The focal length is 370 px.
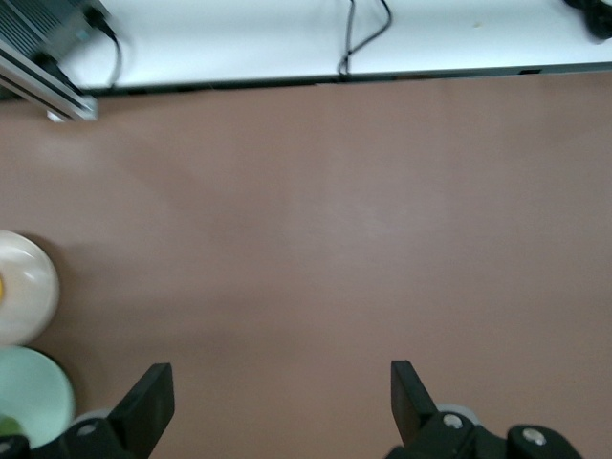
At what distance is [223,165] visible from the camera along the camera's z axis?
2.190ft

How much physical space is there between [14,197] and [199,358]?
1.445 feet

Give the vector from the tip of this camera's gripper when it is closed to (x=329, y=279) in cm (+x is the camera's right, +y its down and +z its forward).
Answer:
(4.8, 2.7, 49.5)

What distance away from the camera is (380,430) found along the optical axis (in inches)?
25.31

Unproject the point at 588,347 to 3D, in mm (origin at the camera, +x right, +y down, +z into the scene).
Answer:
(502, 209, 657)

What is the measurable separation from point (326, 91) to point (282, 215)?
24.2 cm

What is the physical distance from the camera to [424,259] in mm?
663

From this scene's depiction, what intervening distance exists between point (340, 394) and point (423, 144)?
1.542 feet

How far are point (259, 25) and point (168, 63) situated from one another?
0.18 m

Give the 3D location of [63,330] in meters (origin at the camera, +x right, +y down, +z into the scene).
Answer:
(-0.432, 0.175, 0.646)

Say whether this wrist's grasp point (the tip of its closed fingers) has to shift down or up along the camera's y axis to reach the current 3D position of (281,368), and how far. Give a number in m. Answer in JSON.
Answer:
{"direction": "down", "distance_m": 0.182}

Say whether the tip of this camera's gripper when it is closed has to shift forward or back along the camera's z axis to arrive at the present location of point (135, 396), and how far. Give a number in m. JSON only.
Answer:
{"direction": "back", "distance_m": 0.043}

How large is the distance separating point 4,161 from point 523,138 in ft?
3.11

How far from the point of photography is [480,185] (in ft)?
2.20

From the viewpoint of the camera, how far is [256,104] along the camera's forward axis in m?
0.67

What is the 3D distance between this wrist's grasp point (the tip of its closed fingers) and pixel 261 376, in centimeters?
52.5

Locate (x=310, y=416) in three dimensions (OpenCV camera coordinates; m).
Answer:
(0.003, 0.324, 0.643)

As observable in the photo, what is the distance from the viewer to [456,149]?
0.67 meters

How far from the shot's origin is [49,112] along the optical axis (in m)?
0.67

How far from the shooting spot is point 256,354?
64.9cm

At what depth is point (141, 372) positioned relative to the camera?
643mm
